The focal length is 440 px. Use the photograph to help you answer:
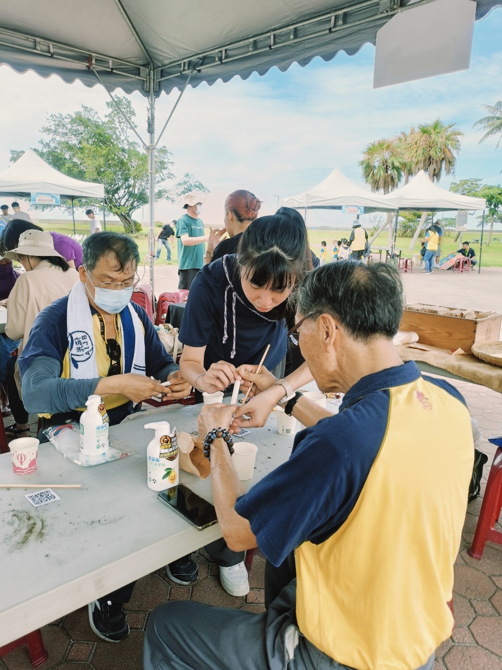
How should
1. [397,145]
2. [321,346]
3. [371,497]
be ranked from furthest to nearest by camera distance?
[397,145] → [321,346] → [371,497]

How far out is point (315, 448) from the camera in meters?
0.86

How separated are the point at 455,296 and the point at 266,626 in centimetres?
1242

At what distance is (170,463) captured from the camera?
131 cm

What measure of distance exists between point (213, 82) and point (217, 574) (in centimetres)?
478

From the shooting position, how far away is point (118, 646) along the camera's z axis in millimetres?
1790

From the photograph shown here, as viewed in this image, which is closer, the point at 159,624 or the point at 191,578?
the point at 159,624

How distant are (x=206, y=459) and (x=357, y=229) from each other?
13.9m

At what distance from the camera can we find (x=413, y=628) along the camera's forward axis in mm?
885

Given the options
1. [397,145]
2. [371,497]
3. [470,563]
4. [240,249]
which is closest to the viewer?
[371,497]

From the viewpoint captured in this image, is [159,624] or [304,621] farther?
[159,624]

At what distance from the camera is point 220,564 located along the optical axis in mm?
2127

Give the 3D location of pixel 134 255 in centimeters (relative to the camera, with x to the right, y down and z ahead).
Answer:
(-54, -37, 204)

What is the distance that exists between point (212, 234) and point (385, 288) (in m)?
4.88

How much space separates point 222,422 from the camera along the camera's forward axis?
1437 millimetres

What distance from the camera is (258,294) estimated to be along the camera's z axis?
188 cm

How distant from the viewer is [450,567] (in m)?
0.94

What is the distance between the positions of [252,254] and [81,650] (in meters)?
1.75

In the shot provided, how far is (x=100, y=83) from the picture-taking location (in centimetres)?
502

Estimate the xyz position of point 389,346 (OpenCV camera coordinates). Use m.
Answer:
(0.33, 0.03, 1.04)

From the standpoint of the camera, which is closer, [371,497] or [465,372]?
[371,497]

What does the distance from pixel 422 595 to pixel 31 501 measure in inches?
39.7

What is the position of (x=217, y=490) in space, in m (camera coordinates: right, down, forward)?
(-0.09, 0.41, 1.15)
